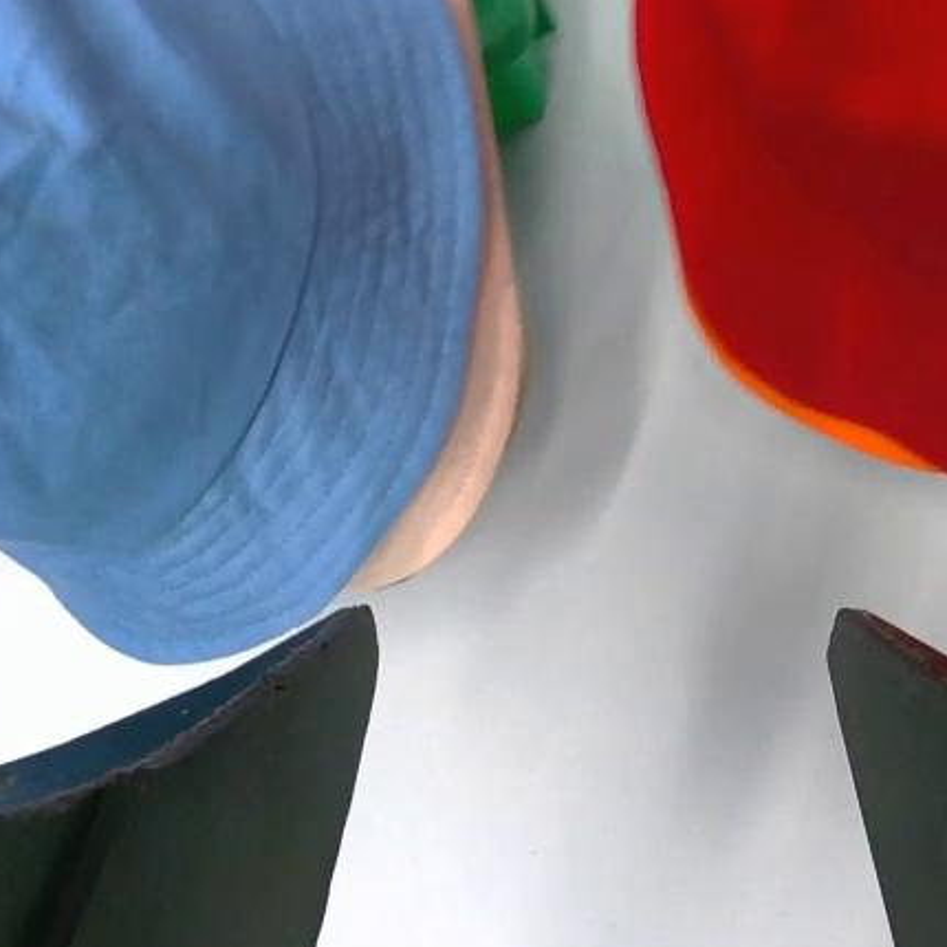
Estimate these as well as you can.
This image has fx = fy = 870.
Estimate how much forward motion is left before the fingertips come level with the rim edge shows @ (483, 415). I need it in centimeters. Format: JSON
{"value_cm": 9.9}
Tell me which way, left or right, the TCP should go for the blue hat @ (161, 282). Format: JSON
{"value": "left"}
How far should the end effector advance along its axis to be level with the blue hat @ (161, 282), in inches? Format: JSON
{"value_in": 2.5}
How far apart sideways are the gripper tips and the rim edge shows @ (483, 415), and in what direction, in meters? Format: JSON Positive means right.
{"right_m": -0.034}
